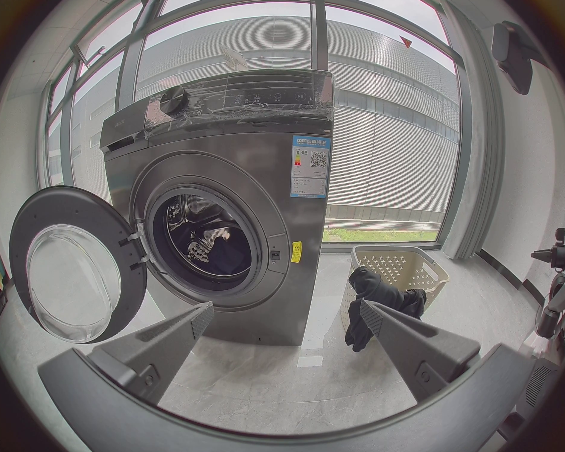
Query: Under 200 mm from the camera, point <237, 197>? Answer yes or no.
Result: no
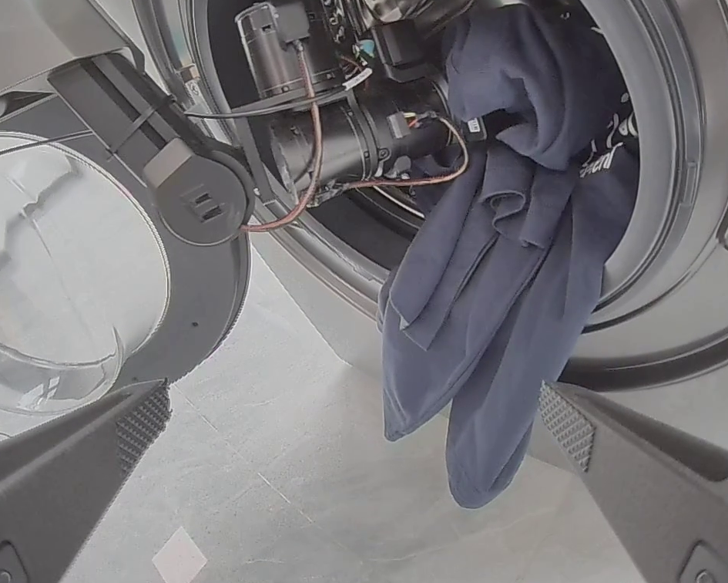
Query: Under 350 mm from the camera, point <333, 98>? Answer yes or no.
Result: yes
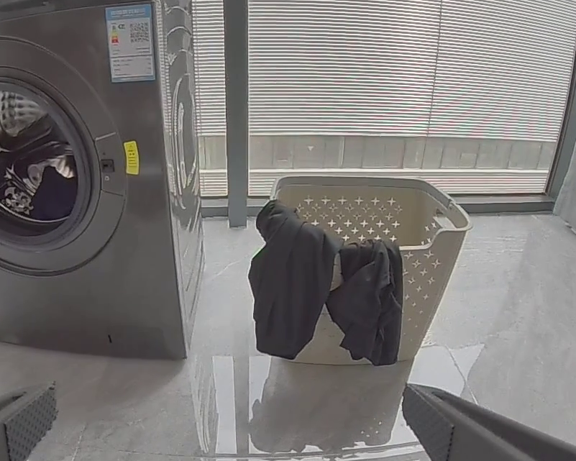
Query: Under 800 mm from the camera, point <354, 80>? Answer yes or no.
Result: no
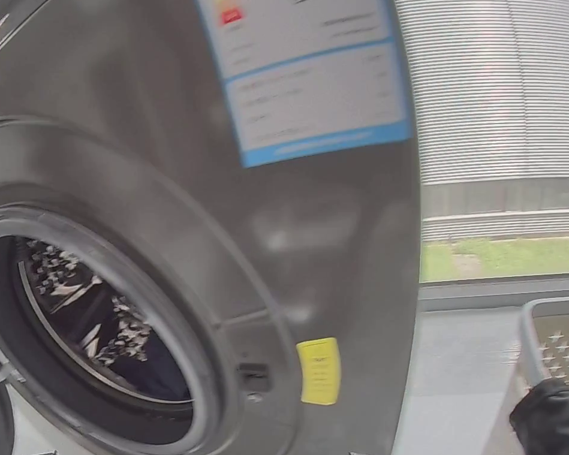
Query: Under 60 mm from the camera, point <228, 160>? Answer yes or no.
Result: no
